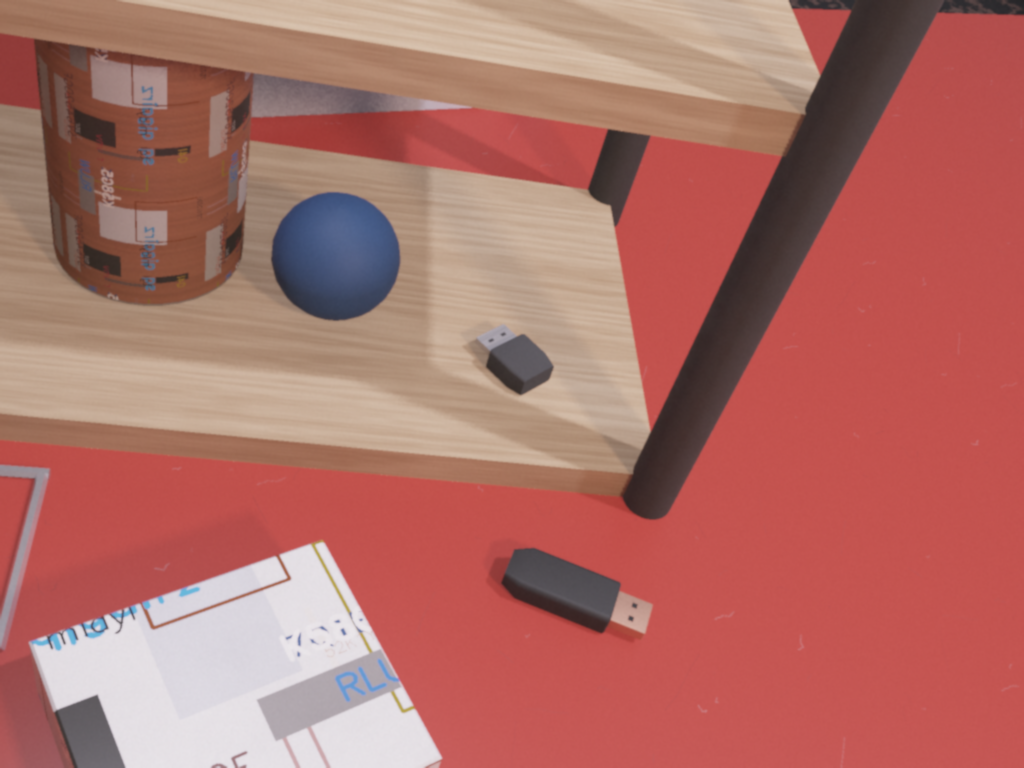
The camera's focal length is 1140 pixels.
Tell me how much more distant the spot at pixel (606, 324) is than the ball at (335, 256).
About 2.5 inches.
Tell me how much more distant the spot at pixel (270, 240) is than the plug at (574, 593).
About 3.0 inches.
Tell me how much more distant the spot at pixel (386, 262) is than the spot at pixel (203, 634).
About 3.5 inches.
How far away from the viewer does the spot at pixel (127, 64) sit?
About 12.8 inches.
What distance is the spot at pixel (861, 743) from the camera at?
About 14.2 inches.
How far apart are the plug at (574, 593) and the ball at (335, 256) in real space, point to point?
About 5.4 inches.
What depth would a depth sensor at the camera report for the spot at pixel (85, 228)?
About 14.7 inches.
